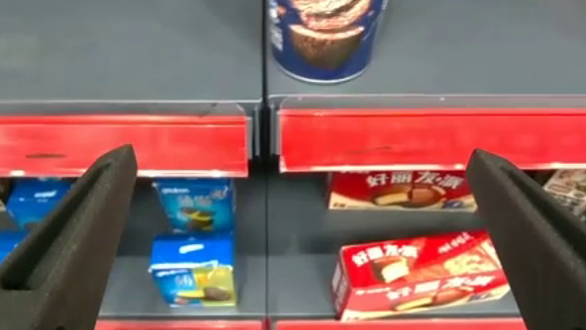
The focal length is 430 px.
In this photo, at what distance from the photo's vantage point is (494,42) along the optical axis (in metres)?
0.331

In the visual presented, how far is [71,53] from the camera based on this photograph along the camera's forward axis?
0.974ft

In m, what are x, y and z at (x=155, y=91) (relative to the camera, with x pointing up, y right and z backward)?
(0.048, -0.091, -0.281)

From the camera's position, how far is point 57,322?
2.93 inches

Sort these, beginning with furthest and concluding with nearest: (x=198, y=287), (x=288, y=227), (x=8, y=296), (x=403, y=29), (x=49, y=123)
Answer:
(x=288, y=227), (x=198, y=287), (x=403, y=29), (x=49, y=123), (x=8, y=296)

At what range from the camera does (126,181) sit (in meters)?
0.110

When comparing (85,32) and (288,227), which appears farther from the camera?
(288,227)

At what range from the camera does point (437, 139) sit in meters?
0.306

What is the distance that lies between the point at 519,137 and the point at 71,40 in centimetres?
32.4

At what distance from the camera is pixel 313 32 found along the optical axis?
10.67 inches

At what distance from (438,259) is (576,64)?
31.7 centimetres

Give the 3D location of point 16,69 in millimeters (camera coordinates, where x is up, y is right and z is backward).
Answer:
(65, -188, -284)

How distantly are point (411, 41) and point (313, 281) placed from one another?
42.6cm

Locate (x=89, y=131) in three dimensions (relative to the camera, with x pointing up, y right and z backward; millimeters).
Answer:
(22, -135, -278)

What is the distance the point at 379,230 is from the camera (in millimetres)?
709

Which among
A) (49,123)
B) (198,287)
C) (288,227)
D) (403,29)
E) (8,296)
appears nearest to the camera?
(8,296)

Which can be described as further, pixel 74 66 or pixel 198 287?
pixel 198 287

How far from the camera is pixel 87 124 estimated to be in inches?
10.83

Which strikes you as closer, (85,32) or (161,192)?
(85,32)

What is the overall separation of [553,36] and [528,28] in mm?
19

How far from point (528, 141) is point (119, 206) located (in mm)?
289

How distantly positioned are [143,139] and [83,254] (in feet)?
0.691

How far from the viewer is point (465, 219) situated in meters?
0.725
